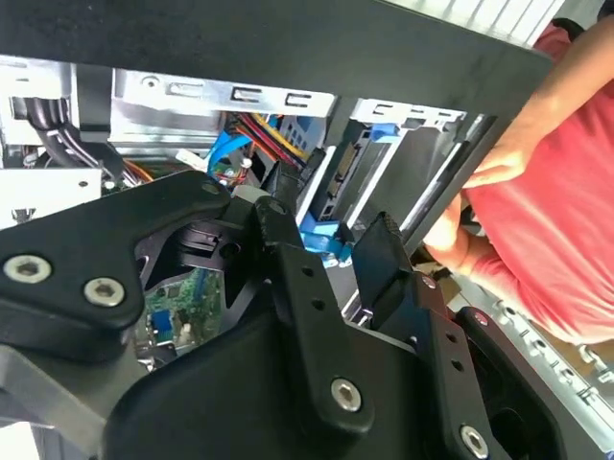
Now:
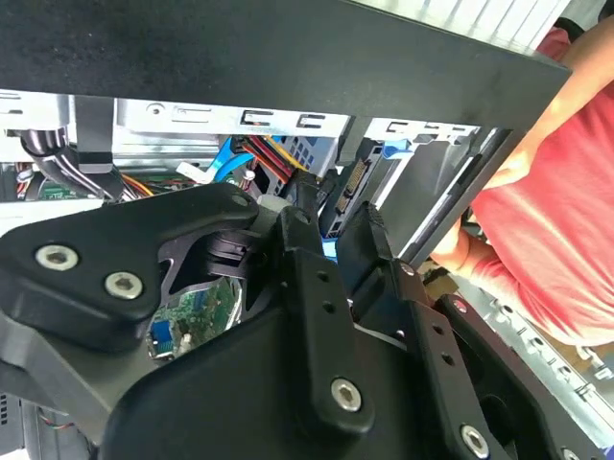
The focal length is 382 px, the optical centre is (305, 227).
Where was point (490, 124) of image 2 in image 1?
[476, 110]
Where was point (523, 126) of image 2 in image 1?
[508, 114]
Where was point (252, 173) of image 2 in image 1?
[249, 161]
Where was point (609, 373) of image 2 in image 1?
[613, 376]
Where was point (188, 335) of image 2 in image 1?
[188, 325]
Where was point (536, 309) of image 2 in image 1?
[536, 306]
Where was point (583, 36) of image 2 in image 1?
[582, 36]
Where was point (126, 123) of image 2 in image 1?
[123, 95]
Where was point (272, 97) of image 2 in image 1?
[263, 73]
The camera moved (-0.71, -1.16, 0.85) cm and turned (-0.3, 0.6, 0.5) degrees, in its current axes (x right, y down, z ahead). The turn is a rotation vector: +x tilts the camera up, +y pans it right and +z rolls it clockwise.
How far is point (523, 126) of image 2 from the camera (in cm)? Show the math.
Match in image 1: (508, 114)
Lens distortion: small
Corrected for the turn = (508, 114) rotated by (0.3, -0.6, -0.5) degrees = (502, 111)
Shift in x = 502 − 523 = -21 px
Pixels from centre = 502 − 305 = 197 px
Depth = (focal length × move right − pixels from centre × move ahead) ÷ shift = (382 × (-0.71) − 197 × 0.85) ÷ (-21) = (-271.22 − 167.45) ÷ (-21) = -438.67 ÷ (-21) = 20.9 cm
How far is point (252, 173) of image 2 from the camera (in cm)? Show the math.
Match in image 1: (249, 161)
Lens distortion: small
Corrected for the turn = (249, 161) rotated by (0.3, -0.6, -0.5) degrees = (244, 159)
Shift in y = 159 − 173 = -14 px
Pixels from centre = 159 − 227 = -68 px
Depth = (focal length × move down − pixels from centre × move ahead) ÷ shift = (382 × (-1.16) − (-68) × 0.85) ÷ (-14) = (-443.12 − (-57.8)) ÷ (-14) = -385.32 ÷ (-14) = 27.5 cm
